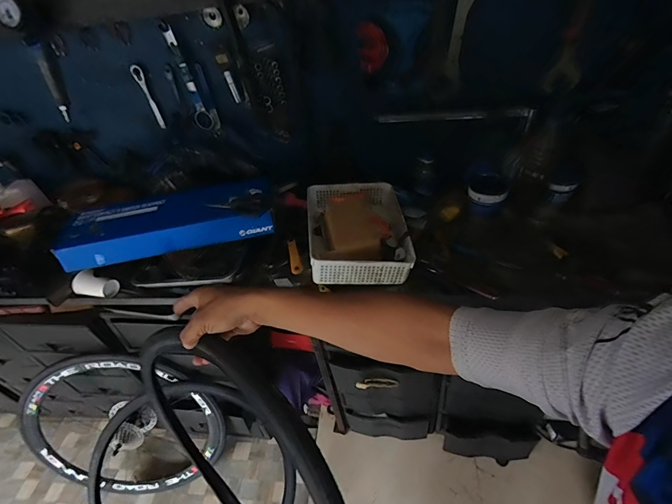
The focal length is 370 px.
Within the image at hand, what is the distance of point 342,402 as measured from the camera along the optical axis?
1.29 meters

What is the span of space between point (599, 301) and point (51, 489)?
1981 millimetres

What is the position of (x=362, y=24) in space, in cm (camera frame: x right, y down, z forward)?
(5.8, -50.1, 80.4)

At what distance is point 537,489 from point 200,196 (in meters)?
1.41

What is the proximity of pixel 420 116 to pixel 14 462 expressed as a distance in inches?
83.14

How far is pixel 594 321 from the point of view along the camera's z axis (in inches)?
11.00

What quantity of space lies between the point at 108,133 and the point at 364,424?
1283 millimetres

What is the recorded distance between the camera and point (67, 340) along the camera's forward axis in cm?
116.7

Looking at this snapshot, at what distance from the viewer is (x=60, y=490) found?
1.43 meters

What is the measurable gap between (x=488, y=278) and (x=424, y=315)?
50.3 centimetres

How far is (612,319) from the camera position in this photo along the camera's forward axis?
264 millimetres

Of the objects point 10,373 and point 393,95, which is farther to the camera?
point 10,373

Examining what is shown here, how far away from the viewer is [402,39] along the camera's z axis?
83.0cm

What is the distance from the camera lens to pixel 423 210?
1019mm

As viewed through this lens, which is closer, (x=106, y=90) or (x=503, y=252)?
(x=503, y=252)

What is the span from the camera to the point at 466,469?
129.9 centimetres

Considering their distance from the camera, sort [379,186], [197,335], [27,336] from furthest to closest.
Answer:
[27,336] → [379,186] → [197,335]

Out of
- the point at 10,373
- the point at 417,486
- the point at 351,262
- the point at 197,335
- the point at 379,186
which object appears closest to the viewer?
the point at 197,335

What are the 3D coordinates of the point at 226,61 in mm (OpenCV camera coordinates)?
(-272, -474, 909)

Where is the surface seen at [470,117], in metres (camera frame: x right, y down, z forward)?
(0.344, -0.345, 0.937)

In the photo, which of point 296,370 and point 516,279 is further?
point 296,370

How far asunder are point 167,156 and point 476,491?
146.6 centimetres

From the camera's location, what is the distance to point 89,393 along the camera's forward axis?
1.43 meters
